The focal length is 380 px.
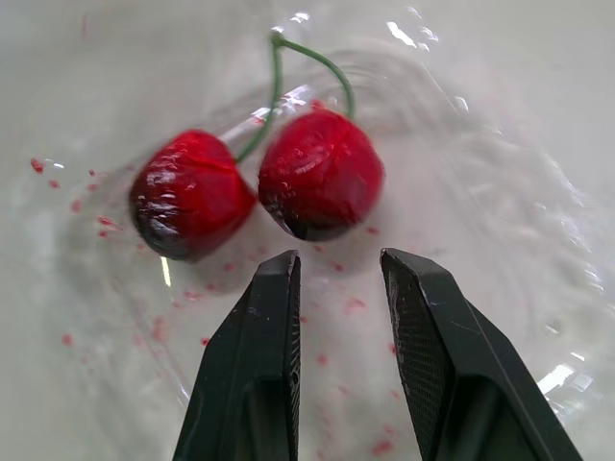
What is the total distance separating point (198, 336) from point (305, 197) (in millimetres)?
55

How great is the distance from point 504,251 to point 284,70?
86mm

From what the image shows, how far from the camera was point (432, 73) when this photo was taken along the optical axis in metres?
0.115

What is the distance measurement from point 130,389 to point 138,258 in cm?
3.8

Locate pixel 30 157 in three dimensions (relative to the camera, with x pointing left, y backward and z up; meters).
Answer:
(0.086, -0.114, 0.023)

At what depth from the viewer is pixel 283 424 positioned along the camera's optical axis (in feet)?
0.207

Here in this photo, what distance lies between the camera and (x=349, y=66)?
0.377ft

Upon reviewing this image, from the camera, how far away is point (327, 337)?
110 millimetres

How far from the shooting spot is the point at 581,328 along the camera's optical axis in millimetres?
107

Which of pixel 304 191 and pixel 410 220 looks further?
pixel 410 220

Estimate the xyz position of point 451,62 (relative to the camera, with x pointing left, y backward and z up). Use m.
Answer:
(-0.043, -0.115, 0.052)

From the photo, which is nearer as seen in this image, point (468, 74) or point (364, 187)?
point (364, 187)

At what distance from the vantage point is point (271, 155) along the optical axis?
92mm

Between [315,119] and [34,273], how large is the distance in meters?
0.095

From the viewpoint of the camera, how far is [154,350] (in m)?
0.110

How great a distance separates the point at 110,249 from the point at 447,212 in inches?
4.00

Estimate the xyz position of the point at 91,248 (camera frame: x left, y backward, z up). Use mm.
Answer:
(66, -113, -5)

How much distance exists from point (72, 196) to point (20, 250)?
22 millimetres

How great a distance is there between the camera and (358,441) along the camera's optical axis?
0.106m

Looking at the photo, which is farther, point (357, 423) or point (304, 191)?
point (357, 423)

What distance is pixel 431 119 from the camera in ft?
0.376
